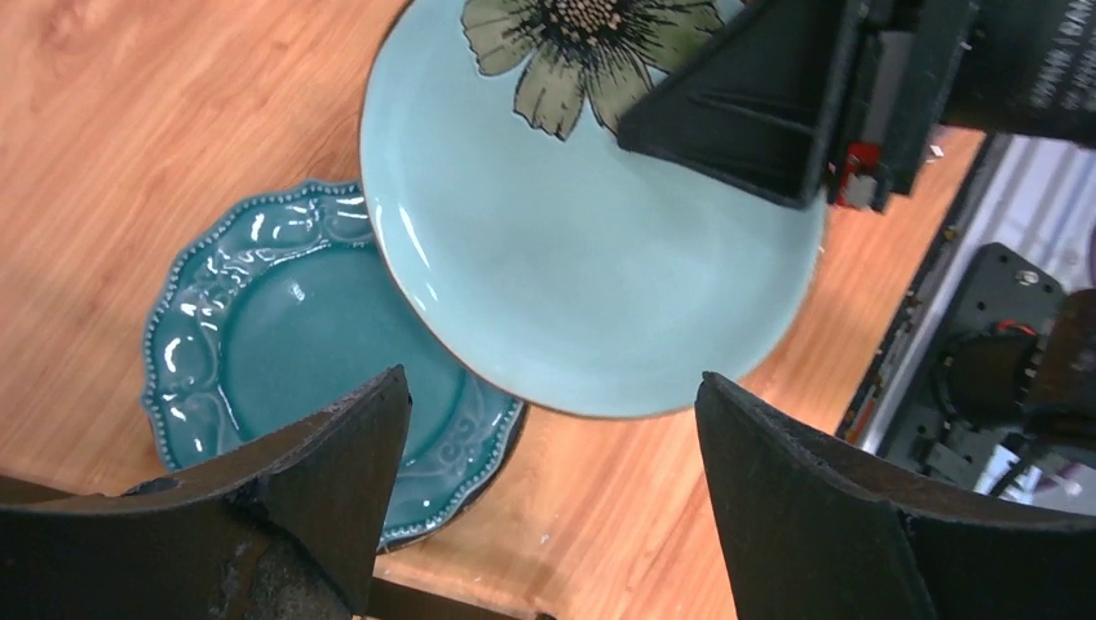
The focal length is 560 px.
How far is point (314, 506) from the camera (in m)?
0.089
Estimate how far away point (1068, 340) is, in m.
0.287
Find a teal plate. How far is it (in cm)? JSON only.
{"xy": [283, 319], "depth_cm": 31.9}
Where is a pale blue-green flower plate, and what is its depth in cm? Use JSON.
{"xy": [602, 274], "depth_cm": 24.8}
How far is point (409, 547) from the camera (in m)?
0.314
